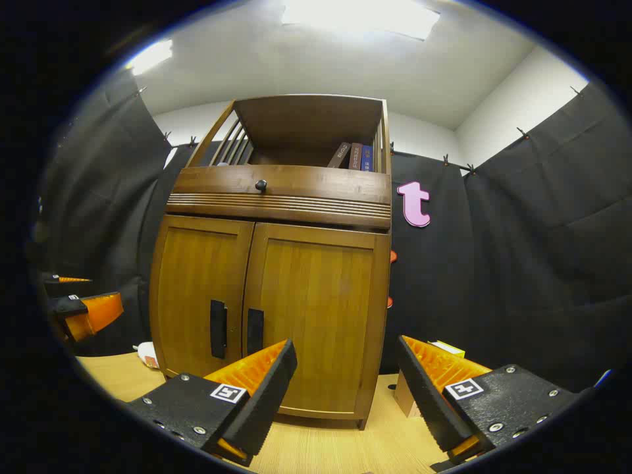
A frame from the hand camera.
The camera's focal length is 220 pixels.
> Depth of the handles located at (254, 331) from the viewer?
369mm
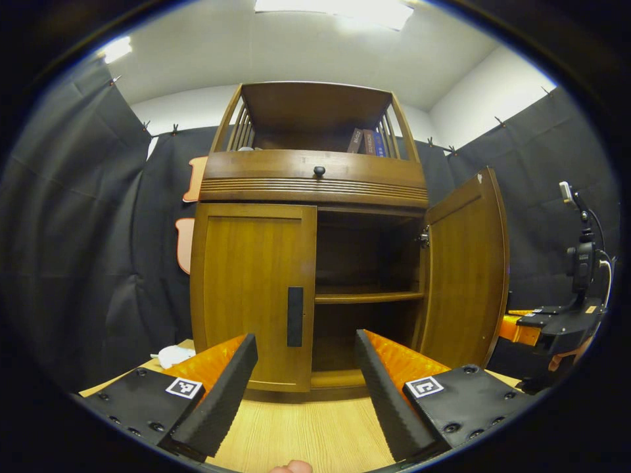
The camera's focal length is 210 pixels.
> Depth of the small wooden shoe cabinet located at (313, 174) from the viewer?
483mm
